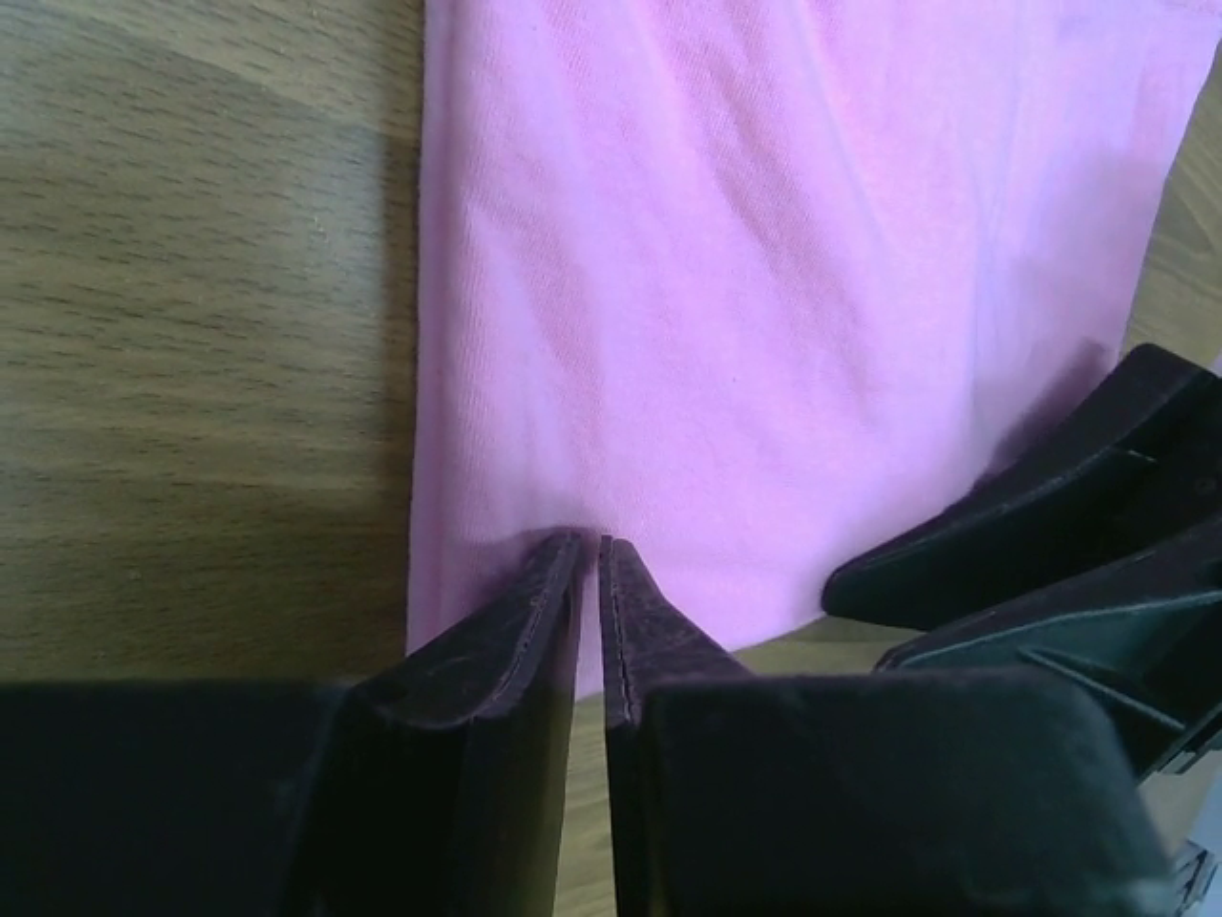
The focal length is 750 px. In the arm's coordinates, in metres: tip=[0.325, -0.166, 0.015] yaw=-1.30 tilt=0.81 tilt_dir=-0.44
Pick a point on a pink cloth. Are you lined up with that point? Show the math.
Pink cloth: pixel (774, 262)
Where the gripper would land, going straight down: (573, 541)
Gap right in the picture ≈ 0.051 m
Gap up in the picture ≈ 0.053 m
Picture right, in the arm's axes = (cos(yaw), sin(yaw)) = (cos(-1.30), sin(-1.30)) = (0.267, -0.964)
Picture up, in the arm's axes = (-sin(yaw), cos(yaw)) = (0.964, 0.267)
Move = gap right · picture right + gap up · picture up = 0.051 · (0.267, -0.964) + 0.053 · (0.964, 0.267) = (0.065, -0.035) m
Target = tip + move = (0.325, -0.166) + (0.065, -0.035) = (0.390, -0.201) m
Length of the move = √(0.065² + (-0.035)²) = 0.074 m
Lined up (within 0.02 m)? 0.074 ≥ 0.02, so no
